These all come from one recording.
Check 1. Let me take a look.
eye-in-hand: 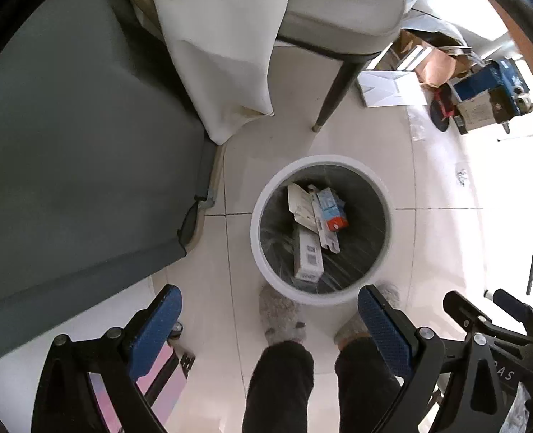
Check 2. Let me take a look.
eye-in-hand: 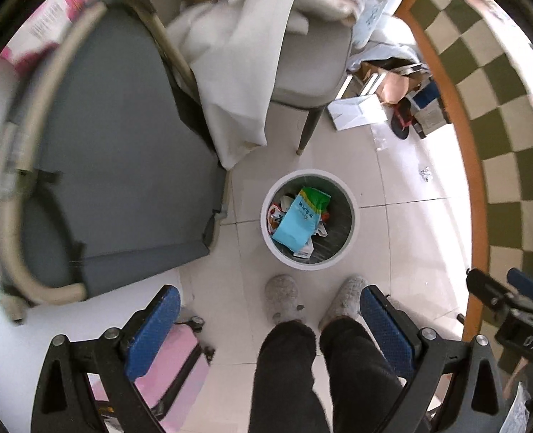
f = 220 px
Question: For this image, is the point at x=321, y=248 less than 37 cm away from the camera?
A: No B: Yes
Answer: A

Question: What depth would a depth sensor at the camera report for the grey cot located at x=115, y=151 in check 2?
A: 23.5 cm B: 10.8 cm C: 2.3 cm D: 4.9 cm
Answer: A

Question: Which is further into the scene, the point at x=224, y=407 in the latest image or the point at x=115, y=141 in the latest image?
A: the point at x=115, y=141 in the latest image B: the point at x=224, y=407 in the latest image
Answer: B

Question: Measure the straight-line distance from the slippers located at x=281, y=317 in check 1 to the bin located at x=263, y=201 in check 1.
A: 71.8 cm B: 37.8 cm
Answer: B

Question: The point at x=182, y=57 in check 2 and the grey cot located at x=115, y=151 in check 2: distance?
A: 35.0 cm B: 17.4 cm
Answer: B

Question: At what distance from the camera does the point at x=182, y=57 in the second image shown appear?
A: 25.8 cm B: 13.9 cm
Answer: A

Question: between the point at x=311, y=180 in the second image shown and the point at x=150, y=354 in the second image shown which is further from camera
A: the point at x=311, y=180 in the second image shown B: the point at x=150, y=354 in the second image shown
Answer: A

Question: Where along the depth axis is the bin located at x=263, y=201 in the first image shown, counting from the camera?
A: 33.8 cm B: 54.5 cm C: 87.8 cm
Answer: A

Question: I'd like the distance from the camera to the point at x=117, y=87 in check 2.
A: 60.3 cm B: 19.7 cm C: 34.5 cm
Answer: B

